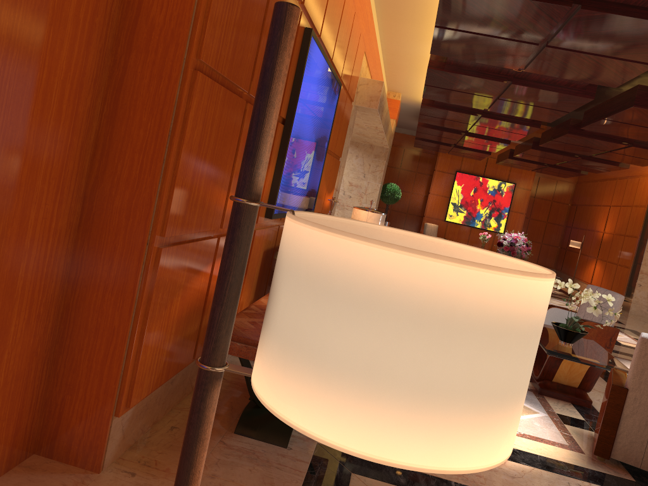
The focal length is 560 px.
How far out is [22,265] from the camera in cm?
216

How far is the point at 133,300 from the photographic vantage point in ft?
8.04

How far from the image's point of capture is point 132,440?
2.79 metres

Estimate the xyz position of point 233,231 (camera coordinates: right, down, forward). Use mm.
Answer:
(-101, 12, 630)

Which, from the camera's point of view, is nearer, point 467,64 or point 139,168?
point 139,168

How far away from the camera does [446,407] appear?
1.63ft

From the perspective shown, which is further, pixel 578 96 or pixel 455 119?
pixel 455 119

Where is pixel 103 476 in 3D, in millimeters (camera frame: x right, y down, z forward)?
(-977, 1135, 2484)

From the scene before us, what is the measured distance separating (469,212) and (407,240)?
18621 millimetres

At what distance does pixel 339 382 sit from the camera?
0.51 m

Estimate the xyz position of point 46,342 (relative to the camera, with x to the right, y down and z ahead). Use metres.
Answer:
(-1.21, 0.53, 2.44)

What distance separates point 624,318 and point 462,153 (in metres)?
6.66

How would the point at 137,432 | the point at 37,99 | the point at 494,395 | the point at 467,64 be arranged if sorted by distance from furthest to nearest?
the point at 467,64 → the point at 137,432 → the point at 37,99 → the point at 494,395

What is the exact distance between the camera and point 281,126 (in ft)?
13.6

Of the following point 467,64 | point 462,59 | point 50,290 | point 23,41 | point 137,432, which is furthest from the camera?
point 467,64

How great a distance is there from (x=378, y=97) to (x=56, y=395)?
6746mm

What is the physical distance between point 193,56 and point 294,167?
2.29 metres

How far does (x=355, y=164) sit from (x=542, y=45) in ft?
29.8

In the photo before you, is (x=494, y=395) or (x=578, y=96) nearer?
(x=494, y=395)

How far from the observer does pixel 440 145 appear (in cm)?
1620

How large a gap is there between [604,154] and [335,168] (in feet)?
21.8

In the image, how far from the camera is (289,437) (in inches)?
124

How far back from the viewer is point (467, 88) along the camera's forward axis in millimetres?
8146
